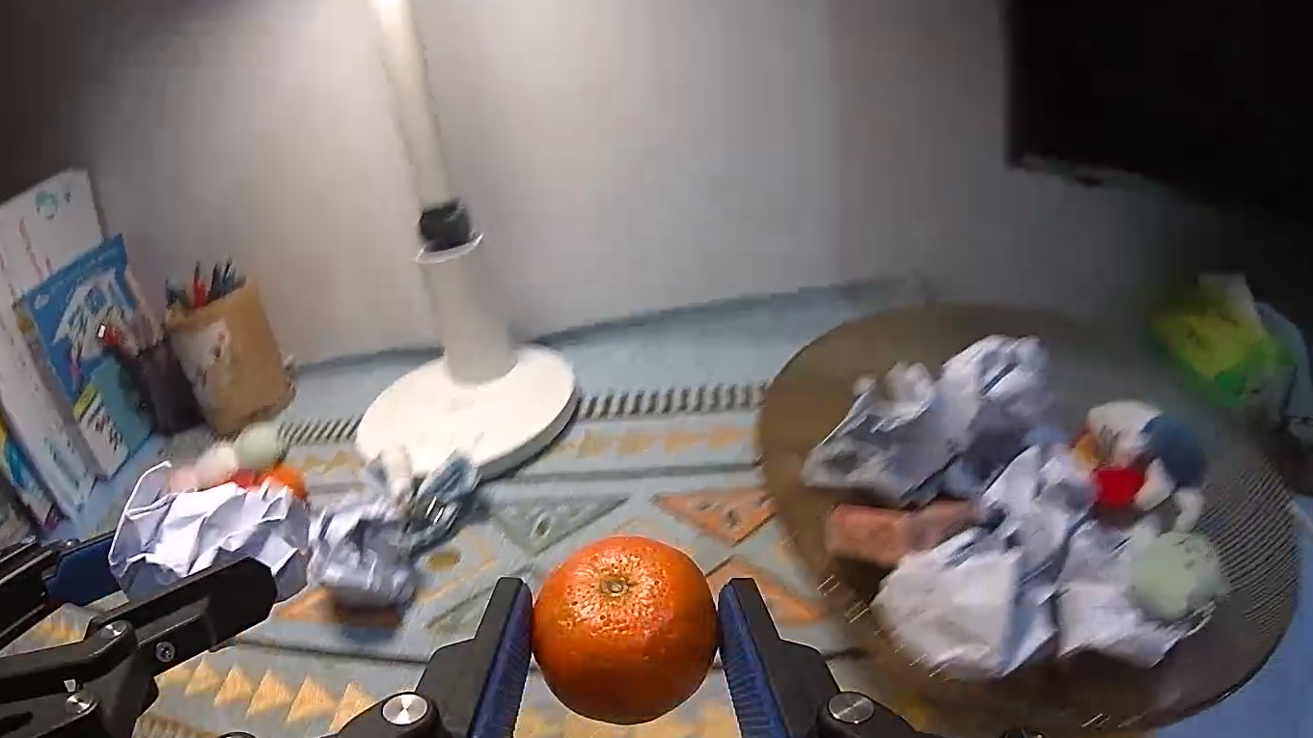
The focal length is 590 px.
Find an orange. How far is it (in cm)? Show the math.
Position in the image: (625, 627)
Endpoints: (540, 666), (710, 594)
Span in pixels = sqrt((710 - 540)^2 + (666 - 594)^2) = 185 px
Real span: about 3.6 cm
Depth = focal length * real span / span in pixels = 590 * 3.6 / 185 = 11.5 cm
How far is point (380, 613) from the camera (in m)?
0.28
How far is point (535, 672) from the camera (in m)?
0.24
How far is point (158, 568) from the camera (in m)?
0.14
